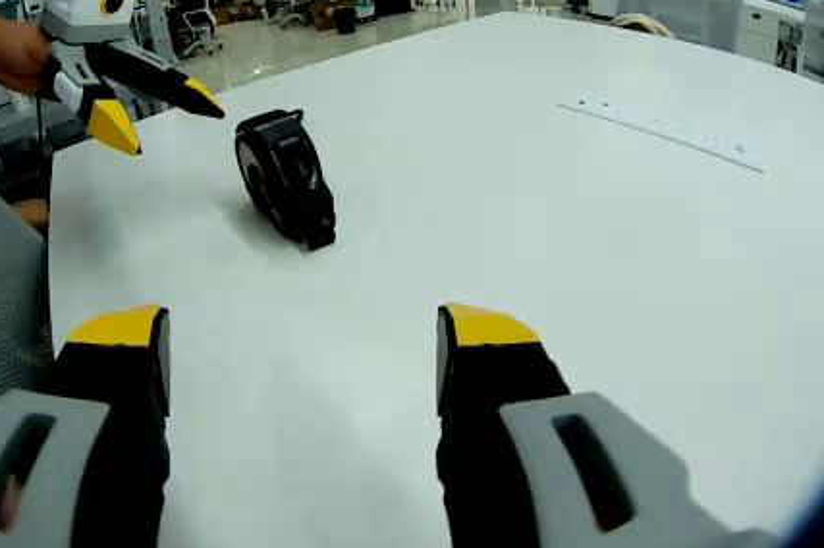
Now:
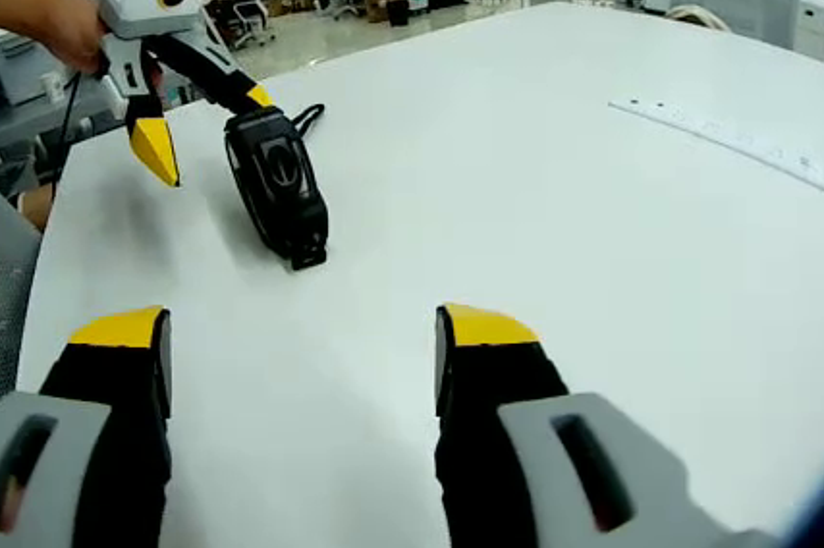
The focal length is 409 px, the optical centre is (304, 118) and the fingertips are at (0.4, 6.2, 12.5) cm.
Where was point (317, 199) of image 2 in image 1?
[324, 190]
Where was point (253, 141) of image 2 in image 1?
[271, 140]
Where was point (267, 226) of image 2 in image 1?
[282, 216]
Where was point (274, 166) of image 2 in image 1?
[292, 161]
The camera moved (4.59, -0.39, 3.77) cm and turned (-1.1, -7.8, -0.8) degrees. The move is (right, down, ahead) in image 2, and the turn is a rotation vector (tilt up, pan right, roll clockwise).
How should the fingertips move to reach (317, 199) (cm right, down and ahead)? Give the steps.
Same point in image 1: (324, 190)
Lens distortion: small
With the camera's turn undone = (324, 190) rotated by (1.1, 7.8, 0.8) degrees = (379, 184)
Shift in x = 379 - 317 = 62 px
Pixels from centre = 379 - 304 = 75 px
Depth = (focal length * move right - pixels from centre * move ahead) / shift = (409 * 4.59 - 75 * 3.77) / 62 = (1877.31 - 282.75) / 62 = 1594.56 / 62 = 25.7 cm
Right of the camera = (x - centre x) * depth / focal length = (317 - 304) * 25.7 / 409 = 0.8 cm
Down from the camera = (y - centre y) * depth / focal length = (199 - 118) * 25.7 / 409 = 5.1 cm
Offset = (right, down, depth) - fingertips = (0.8, 5.1, 25.7) - (0.4, 6.2, 12.5) = (0.4, -1.1, 13.2) cm
Would the fingertips close on that exact spot? no
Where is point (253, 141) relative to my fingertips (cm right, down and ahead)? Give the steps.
Same point in image 1: (271, 140)
Lens distortion: small
With the camera's turn undone = (271, 140) rotated by (1.1, 7.8, 0.8) degrees = (327, 132)
Shift in x = 327 - 253 = 74 px
Pixels from centre = 327 - 304 = 23 px
Depth = (focal length * move right - pixels from centre * move ahead) / shift = (409 * 4.59 - 23 * 3.77) / 74 = (1877.31 - 86.71) / 74 = 1790.6 / 74 = 24.2 cm
Right of the camera = (x - centre x) * depth / focal length = (253 - 304) * 24.2 / 409 = -3.0 cm
Down from the camera = (y - centre y) * depth / focal length = (141 - 118) * 24.2 / 409 = 1.4 cm
Offset = (right, down, depth) - fingertips = (-3.0, 1.4, 24.2) - (0.4, 6.2, 12.5) = (-3.4, -4.8, 11.7) cm
Would the fingertips close on that exact spot? no
